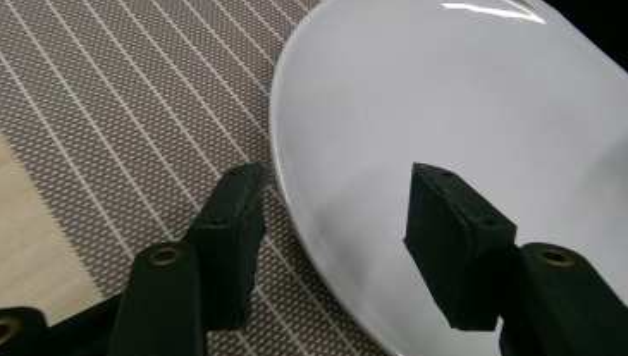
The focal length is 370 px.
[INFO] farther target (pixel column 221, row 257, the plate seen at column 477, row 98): the plate seen at column 477, row 98
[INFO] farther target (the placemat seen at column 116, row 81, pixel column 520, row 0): pixel column 520, row 0
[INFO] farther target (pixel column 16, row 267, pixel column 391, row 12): pixel column 391, row 12
